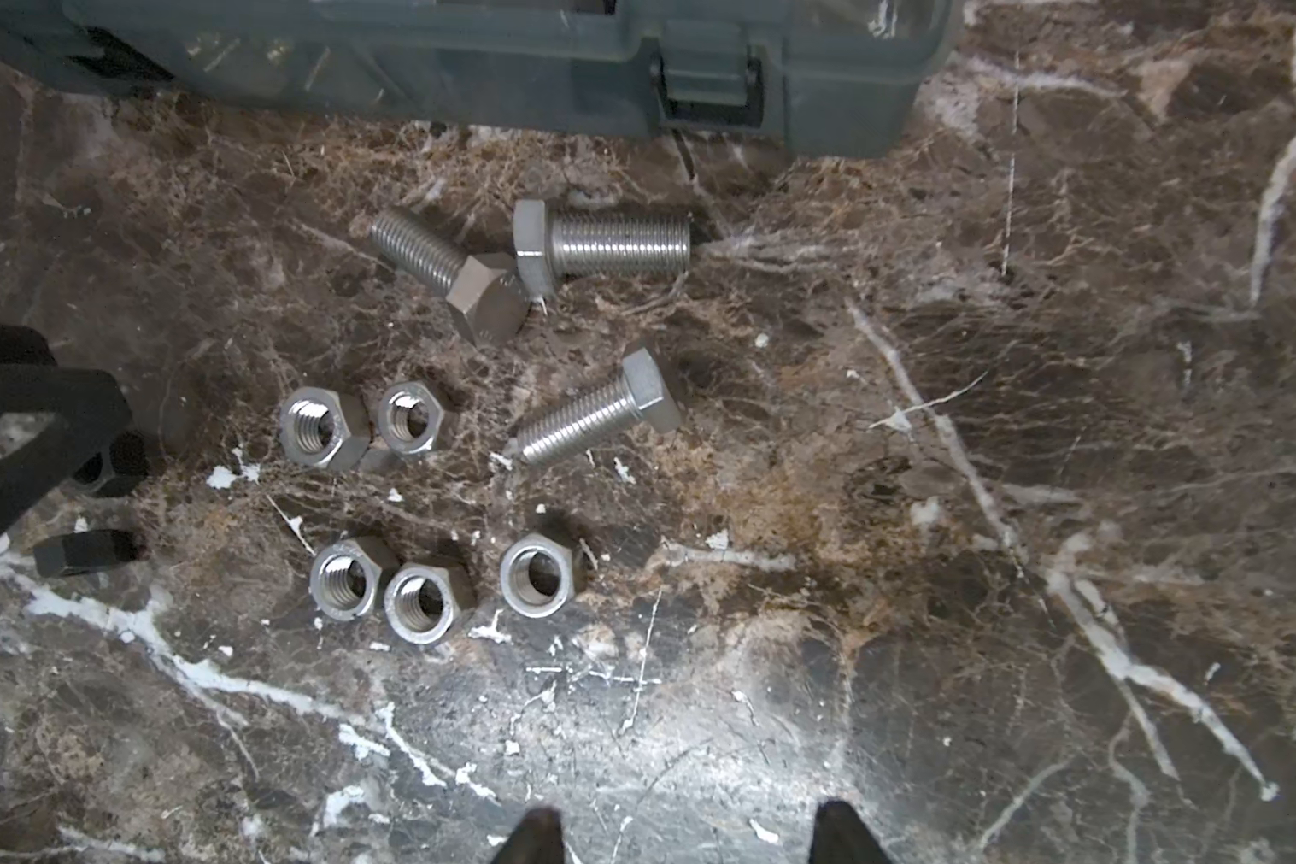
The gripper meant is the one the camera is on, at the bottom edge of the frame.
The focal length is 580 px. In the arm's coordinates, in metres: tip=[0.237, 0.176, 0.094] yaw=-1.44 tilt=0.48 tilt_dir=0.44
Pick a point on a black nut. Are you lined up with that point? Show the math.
Black nut: pixel (78, 553)
Where the gripper would land: (734, 681)
Error right in the picture ≈ -0.219 m
Error up in the picture ≈ 0.035 m
Picture right, in the arm's axes = (cos(yaw), sin(yaw)) = (cos(-1.44), sin(-1.44)) = (0.130, -0.991)
Picture up, in the arm's axes = (-sin(yaw), cos(yaw)) = (0.991, 0.130)
Move = error right · picture right + error up · picture up = -0.219 · (0.130, -0.991) + 0.035 · (0.991, 0.130) = (0.006, 0.222) m
Target = tip + move = (0.237, 0.176) + (0.006, 0.222) = (0.243, 0.398) m
Distance to move = √(0.006² + 0.222²) = 0.222 m
Lined up (within 0.02 m)? 0.222 ≥ 0.02, so no
